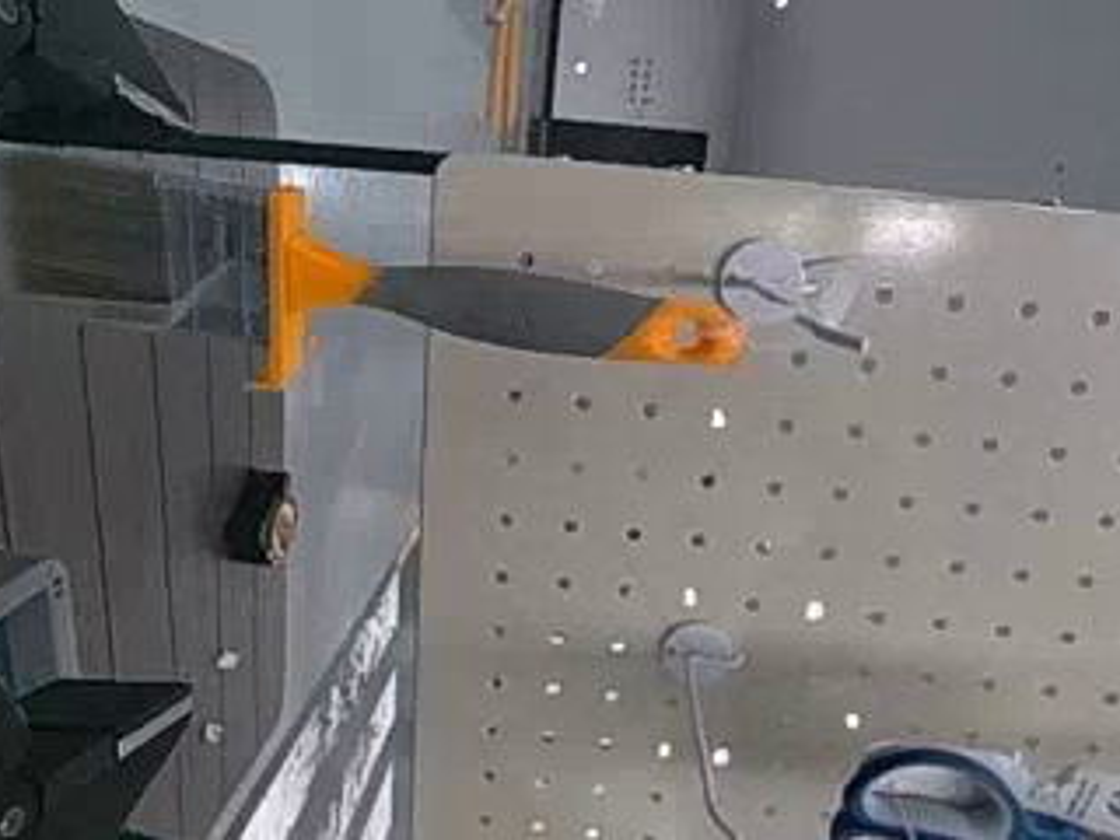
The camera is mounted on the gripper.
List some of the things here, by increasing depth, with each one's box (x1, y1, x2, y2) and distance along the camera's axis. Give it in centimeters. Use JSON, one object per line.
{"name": "blue-handled scissors", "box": [830, 746, 1088, 840], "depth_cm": 28.4}
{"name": "white pegboard hook", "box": [658, 623, 746, 840], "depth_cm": 35.5}

